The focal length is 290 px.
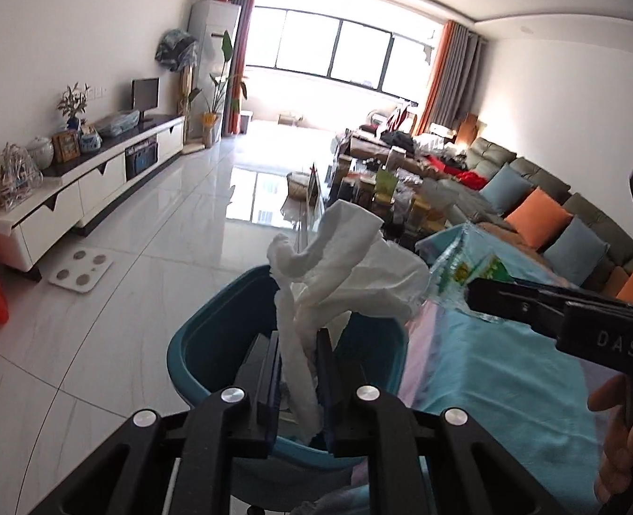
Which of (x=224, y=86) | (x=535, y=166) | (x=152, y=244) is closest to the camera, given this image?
(x=152, y=244)

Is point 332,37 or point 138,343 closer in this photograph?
point 138,343

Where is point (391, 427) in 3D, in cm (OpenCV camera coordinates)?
(1.9, 4.2, 6.1)

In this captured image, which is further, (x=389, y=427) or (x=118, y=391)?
(x=118, y=391)

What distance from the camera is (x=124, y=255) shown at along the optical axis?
1223 mm

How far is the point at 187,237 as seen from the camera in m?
1.478

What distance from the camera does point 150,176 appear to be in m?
1.966

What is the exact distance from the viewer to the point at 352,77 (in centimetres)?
432.6

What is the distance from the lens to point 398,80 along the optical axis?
14.083 feet

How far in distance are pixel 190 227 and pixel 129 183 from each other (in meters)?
0.648

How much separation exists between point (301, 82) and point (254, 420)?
5238mm

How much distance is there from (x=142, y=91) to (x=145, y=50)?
1.416ft

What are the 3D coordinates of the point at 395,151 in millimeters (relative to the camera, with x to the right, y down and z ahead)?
(532, -703, 1789)

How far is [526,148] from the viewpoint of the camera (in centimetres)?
222.2

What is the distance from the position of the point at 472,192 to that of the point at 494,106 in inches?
65.83

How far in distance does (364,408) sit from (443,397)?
6.40 inches

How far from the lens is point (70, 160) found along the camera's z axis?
108.7cm

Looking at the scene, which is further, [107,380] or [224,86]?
[224,86]

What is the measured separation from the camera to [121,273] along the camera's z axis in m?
1.118

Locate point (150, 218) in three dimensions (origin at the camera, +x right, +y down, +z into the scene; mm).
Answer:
(-1003, -242, 1540)

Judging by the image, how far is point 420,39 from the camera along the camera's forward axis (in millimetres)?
3666

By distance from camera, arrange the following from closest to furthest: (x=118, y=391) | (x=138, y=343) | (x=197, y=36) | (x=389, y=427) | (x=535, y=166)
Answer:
(x=389, y=427) < (x=118, y=391) < (x=138, y=343) < (x=535, y=166) < (x=197, y=36)

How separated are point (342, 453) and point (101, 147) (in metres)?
1.940
